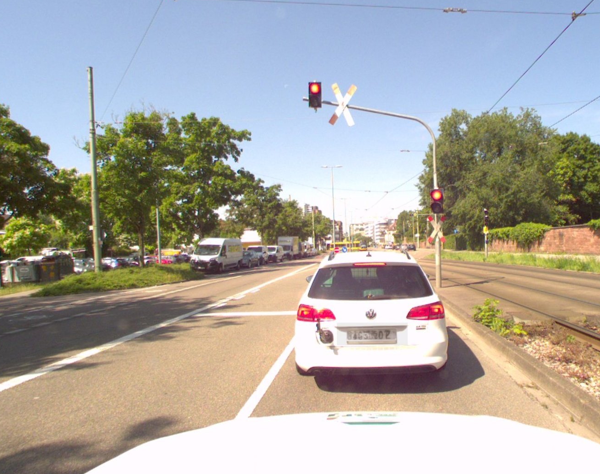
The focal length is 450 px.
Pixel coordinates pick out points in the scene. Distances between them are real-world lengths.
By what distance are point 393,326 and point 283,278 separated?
17548 mm

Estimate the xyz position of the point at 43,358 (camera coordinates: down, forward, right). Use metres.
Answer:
(1.71, 6.87, -3.57)

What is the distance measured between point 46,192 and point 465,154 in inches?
1681

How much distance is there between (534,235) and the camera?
1383 inches

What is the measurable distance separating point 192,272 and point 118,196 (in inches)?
235

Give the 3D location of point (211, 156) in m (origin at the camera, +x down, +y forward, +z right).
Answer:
(-6.09, 35.48, -6.45)

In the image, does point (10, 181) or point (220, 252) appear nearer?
point (10, 181)

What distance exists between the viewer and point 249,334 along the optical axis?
7927 millimetres

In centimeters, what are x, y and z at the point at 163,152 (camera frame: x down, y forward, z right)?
(-476, 2687, -756)

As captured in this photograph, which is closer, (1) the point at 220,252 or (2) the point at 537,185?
(1) the point at 220,252

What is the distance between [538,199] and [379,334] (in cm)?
4913

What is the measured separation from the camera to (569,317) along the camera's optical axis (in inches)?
289

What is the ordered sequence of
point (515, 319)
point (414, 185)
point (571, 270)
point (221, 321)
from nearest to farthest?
point (515, 319) → point (221, 321) → point (571, 270) → point (414, 185)

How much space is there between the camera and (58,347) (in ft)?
25.4

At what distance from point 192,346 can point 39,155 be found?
73.2 feet

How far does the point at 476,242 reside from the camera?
178 feet

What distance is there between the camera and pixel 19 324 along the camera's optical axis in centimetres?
1134

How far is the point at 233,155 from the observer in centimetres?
3652

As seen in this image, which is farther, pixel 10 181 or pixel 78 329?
pixel 10 181

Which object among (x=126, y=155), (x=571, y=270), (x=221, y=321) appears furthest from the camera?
(x=126, y=155)

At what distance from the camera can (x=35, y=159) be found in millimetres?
25627

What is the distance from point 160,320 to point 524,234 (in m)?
34.2

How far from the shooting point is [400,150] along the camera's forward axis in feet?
66.9
